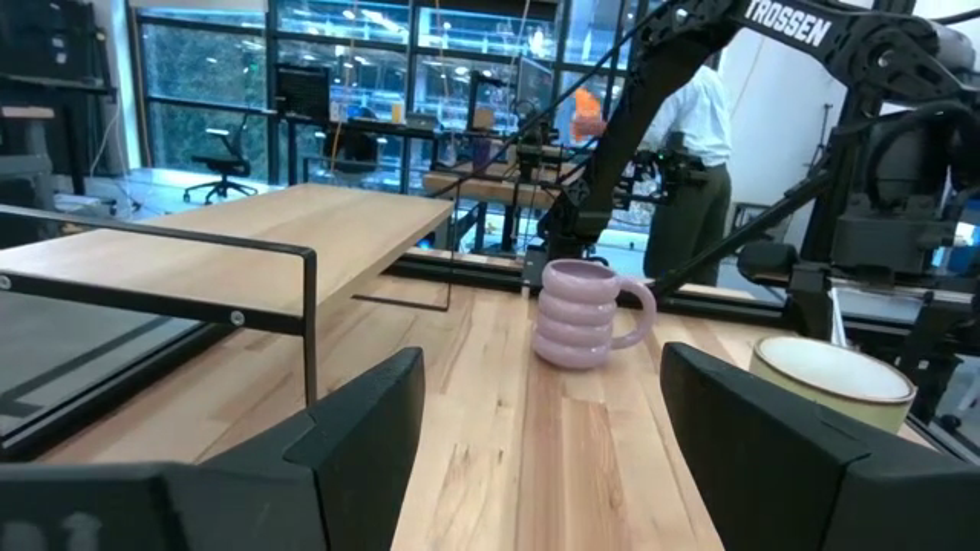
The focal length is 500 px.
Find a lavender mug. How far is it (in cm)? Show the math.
Pixel: (573, 342)
Edges: (585, 368), (605, 267)
Apparent size = sqrt((605 - 585)^2 + (368 - 267)^2) = 103 px
Real size ≈ 11.5 cm
Depth = focal length * real size / apparent size = 500 * 11.5 / 103 = 55.8 cm
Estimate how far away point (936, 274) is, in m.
0.350
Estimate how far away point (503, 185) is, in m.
2.268
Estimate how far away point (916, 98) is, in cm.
34.6
